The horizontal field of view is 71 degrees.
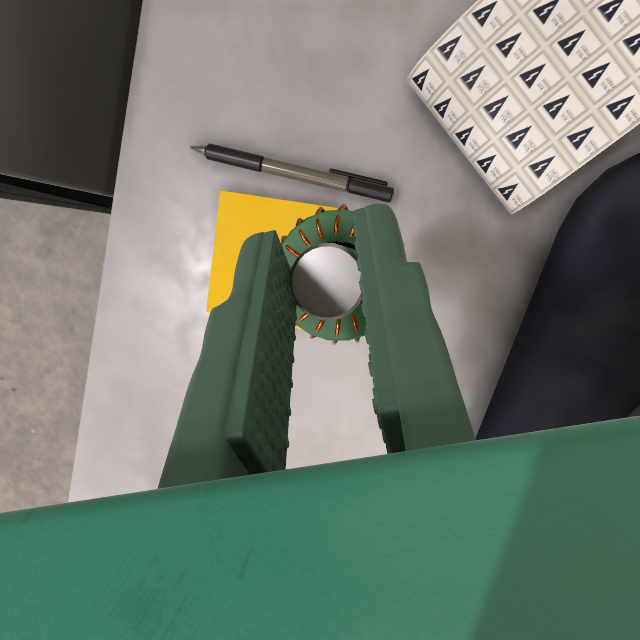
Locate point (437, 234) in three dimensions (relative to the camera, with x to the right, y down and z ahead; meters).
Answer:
(0.078, -0.057, 0.297)

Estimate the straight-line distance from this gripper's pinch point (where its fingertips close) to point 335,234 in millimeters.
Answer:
17

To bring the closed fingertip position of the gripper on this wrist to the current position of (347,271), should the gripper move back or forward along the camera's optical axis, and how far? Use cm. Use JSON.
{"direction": "back", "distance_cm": 1.9}

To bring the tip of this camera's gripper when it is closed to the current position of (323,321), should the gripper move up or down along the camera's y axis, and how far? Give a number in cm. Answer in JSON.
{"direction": "down", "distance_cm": 3.0}

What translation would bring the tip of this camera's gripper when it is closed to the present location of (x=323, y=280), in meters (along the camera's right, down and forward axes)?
(0.000, 0.019, -0.018)

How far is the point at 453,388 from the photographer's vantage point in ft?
0.225

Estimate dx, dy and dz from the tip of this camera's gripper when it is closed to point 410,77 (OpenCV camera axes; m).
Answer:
(0.053, -0.115, 0.123)

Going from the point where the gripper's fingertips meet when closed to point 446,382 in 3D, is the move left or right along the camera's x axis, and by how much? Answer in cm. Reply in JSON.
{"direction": "right", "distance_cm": 1.9}

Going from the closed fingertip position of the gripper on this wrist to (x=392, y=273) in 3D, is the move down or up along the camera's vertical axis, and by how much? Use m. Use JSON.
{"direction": "down", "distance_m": 0.020}

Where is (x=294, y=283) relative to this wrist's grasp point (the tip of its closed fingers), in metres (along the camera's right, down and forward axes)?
(-0.008, 0.019, -0.017)

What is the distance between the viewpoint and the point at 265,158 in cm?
29.8

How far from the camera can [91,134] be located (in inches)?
16.15

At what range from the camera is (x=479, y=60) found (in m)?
0.243

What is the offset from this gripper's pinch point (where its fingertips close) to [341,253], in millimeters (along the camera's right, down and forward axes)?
(5, 11, -20)

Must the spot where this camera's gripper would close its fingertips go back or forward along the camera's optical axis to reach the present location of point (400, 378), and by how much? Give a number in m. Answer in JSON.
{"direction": "back", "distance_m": 0.071}

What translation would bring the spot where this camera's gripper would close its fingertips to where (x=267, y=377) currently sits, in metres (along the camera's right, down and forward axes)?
(-0.012, 0.042, -0.051)

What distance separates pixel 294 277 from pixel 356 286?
18 mm

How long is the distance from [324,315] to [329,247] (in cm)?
1.9

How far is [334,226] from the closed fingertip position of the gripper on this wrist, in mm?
17
